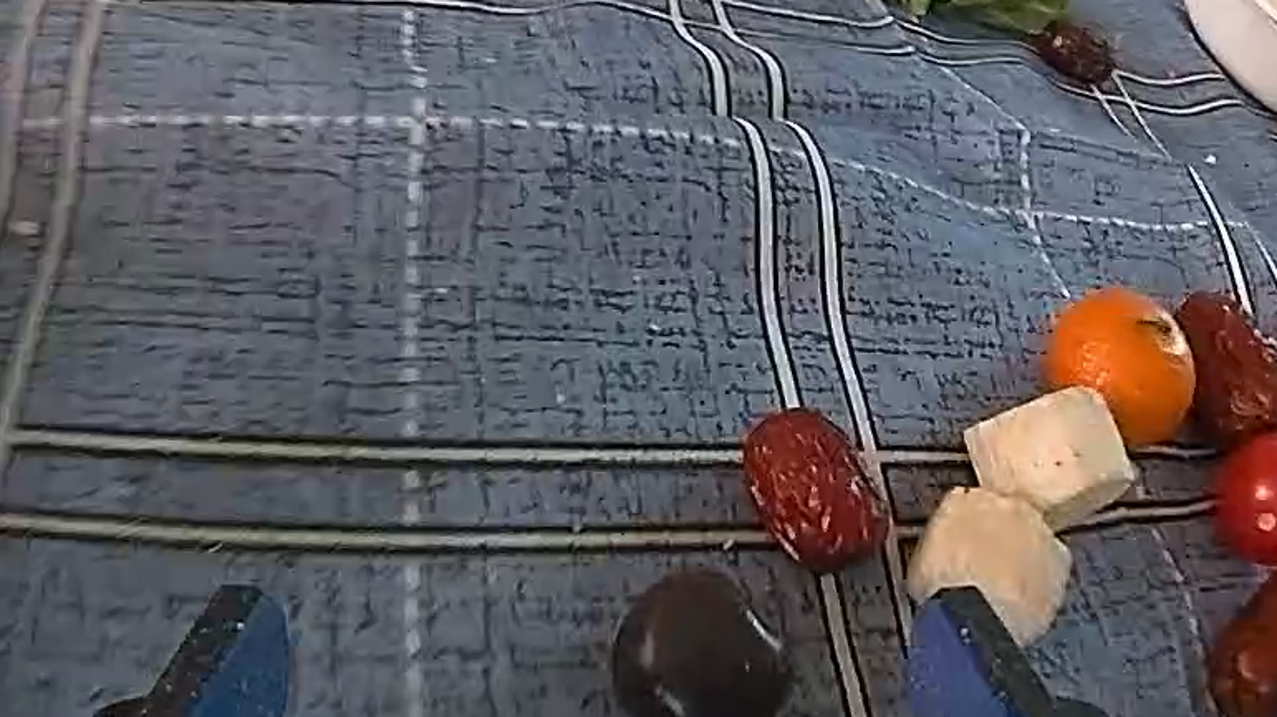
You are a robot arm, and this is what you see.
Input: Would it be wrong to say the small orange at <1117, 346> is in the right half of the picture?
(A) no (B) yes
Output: (A) no
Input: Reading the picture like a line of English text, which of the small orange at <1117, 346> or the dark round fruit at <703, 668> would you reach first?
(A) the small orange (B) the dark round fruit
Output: (B) the dark round fruit
